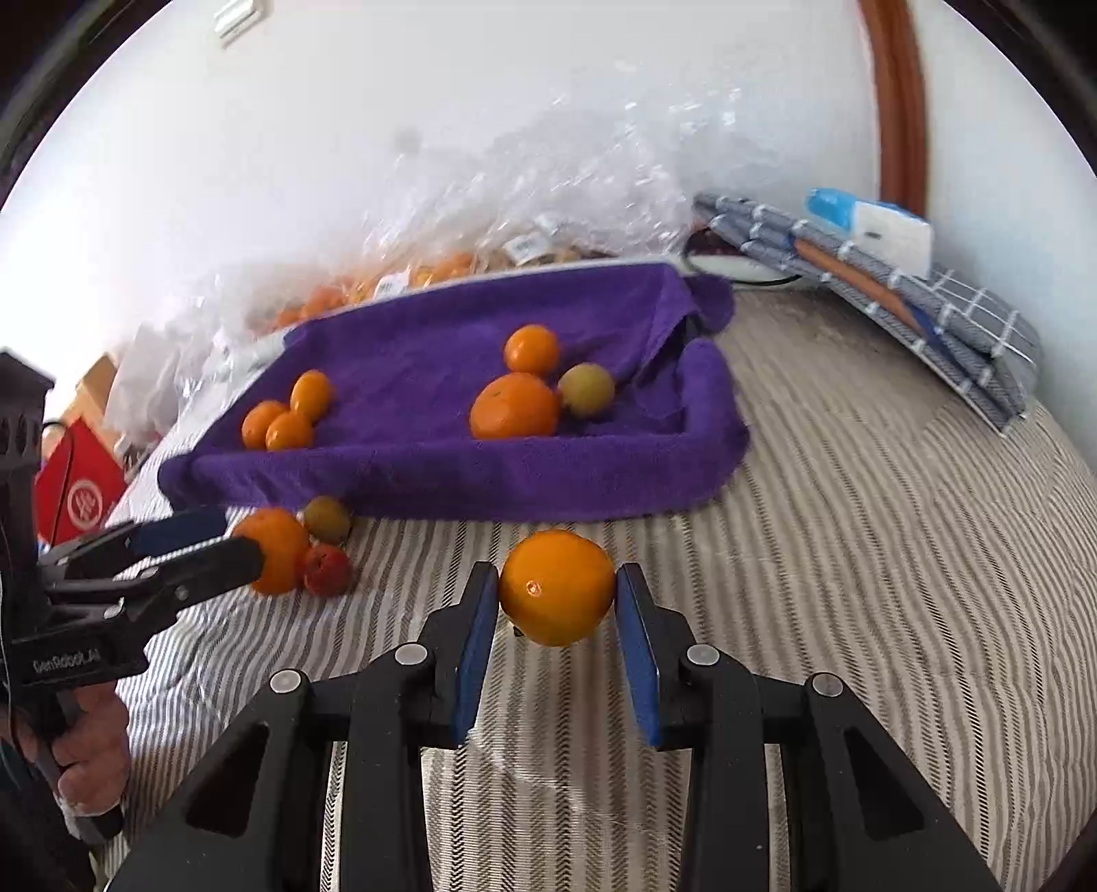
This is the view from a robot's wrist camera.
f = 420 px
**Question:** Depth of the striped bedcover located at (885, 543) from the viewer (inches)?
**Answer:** around 5.2 in

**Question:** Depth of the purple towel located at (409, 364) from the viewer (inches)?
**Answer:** around 11.8 in

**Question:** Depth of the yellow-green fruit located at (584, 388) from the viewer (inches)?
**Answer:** around 7.6 in

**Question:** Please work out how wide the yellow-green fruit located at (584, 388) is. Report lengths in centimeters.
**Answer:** around 2.6 cm

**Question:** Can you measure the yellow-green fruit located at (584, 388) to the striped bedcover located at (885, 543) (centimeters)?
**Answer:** around 15.2 cm

